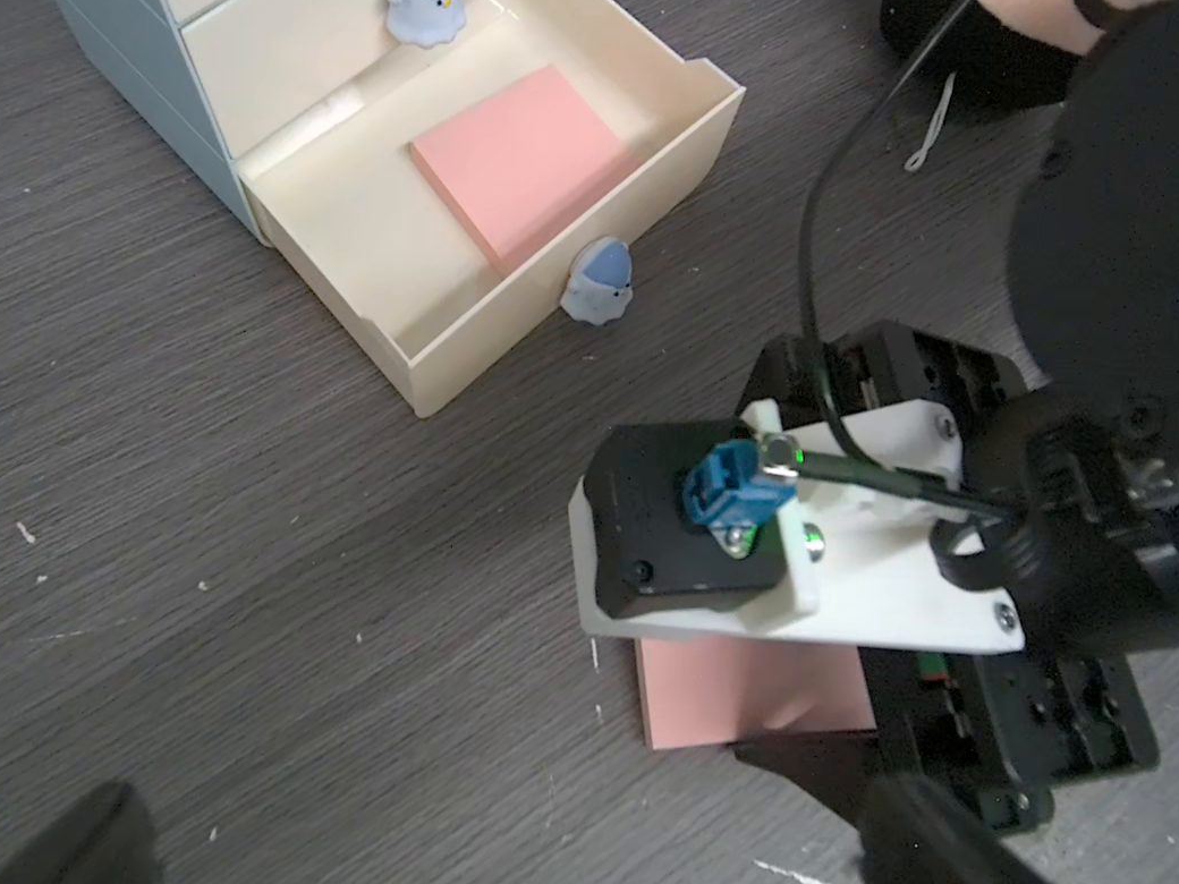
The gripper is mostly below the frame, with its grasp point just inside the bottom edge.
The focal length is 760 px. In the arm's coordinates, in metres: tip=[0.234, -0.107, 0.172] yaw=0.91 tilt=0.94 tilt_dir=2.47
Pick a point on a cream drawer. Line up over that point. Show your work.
Cream drawer: pixel (282, 41)
Where the gripper would land: (488, 814)
Error right in the picture: about -0.066 m
Error up in the picture: about 0.208 m
Picture right, in the arm's axes = (cos(yaw), sin(yaw)) = (cos(0.91), sin(0.91)) = (0.614, 0.790)
Picture up, in the arm's axes = (-sin(yaw), cos(yaw)) = (-0.790, 0.614)
Move = error right * picture right + error up * picture up = -0.066 * (0.614, 0.790) + 0.208 * (-0.790, 0.614) = (-0.205, 0.076) m
New position = tip + move = (0.234, -0.107) + (-0.205, 0.076) = (0.029, -0.031) m
Distance to move = sqrt((-0.205)^2 + 0.076^2) = 0.219 m
Lined up already (within 0.02 m)? 0.219 >= 0.02, so no
